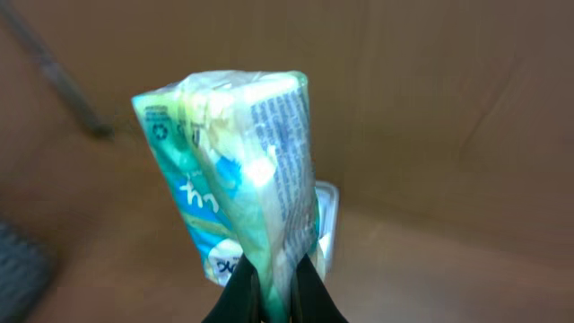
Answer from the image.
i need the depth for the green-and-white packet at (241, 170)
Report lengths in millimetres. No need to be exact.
That's 70 mm.
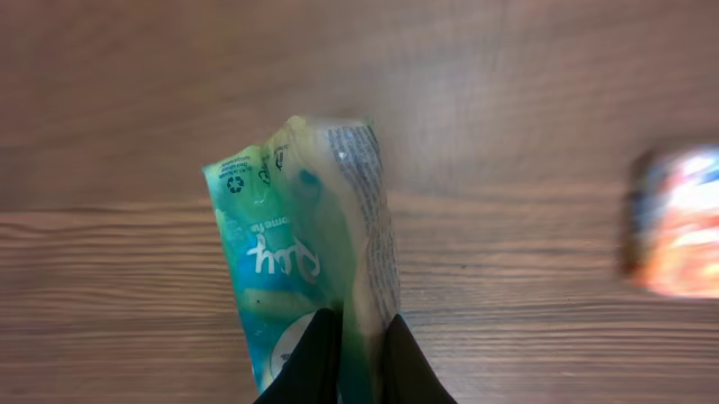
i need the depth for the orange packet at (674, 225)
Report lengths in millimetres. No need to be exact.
That's 185 mm.
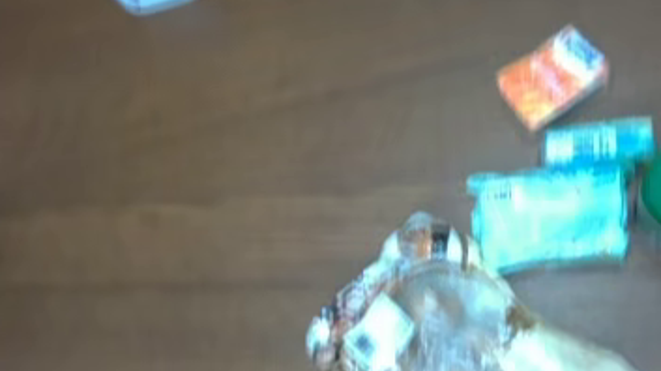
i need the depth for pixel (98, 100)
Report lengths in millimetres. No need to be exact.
That's 656 mm.
